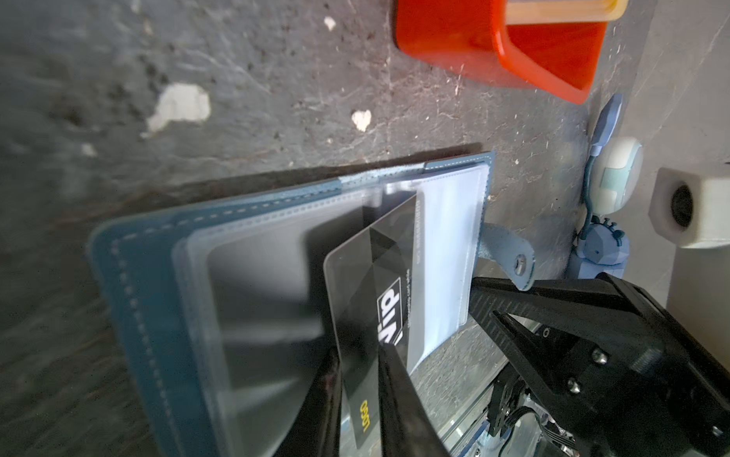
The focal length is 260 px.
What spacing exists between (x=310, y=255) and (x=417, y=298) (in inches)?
2.37

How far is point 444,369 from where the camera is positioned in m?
0.189

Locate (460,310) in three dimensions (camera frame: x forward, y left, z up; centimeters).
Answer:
(16.1, -5.7, -4.5)

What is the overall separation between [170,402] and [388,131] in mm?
99

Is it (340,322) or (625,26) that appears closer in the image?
(340,322)

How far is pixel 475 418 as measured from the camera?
0.267 m

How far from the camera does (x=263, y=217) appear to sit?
71mm

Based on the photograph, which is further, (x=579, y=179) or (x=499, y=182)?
(x=579, y=179)

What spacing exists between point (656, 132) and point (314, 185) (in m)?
0.647

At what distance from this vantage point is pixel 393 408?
0.244 feet

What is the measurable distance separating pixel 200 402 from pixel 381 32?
4.57 inches

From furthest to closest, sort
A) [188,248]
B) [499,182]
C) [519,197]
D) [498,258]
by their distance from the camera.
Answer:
[519,197]
[499,182]
[498,258]
[188,248]

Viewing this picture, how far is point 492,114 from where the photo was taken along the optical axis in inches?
5.74

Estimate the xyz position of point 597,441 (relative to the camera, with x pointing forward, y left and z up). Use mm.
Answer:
(136, -114, -97)

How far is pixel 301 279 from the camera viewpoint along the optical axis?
0.081 metres

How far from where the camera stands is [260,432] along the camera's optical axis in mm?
86

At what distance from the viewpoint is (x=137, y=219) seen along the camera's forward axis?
0.056 m

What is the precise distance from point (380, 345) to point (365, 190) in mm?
53

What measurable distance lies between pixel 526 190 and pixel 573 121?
0.354ft

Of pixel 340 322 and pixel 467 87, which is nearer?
pixel 340 322

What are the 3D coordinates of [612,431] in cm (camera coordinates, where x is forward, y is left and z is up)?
(13.6, -12.2, -9.3)

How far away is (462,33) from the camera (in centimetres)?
6.6

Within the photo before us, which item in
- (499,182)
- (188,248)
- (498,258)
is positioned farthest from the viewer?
(499,182)
